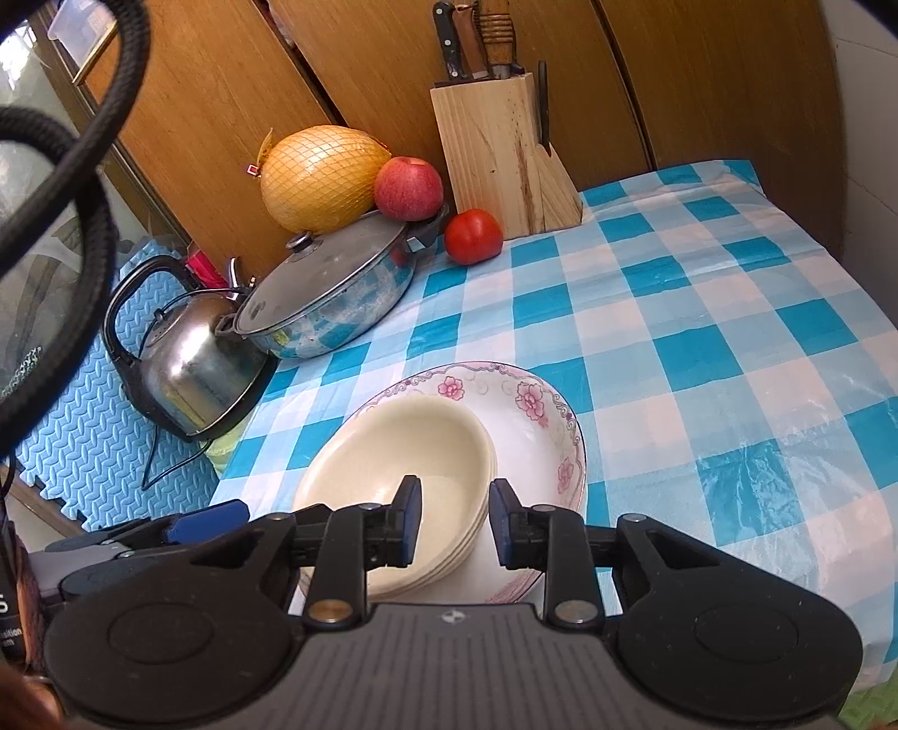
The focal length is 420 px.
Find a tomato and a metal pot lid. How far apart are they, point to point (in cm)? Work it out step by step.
Tomato: pixel (472, 234), depth ~ 46.5 cm
Metal pot lid: pixel (319, 264), depth ~ 45.1 cm
Offset across the image ~ 18.0 cm
Depth offset = 46.5 - 45.1 = 1.4 cm
Distance = sqrt(offset across the image**2 + depth offset**2) = sqrt(18.0**2 + 1.4**2) = 18.1 cm
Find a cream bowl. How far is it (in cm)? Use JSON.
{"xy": [431, 437], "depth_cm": 21.6}
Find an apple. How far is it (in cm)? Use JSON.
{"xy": [407, 183], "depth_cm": 42.9}
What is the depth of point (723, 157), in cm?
44.1
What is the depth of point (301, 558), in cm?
8.7
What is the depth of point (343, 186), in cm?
44.5
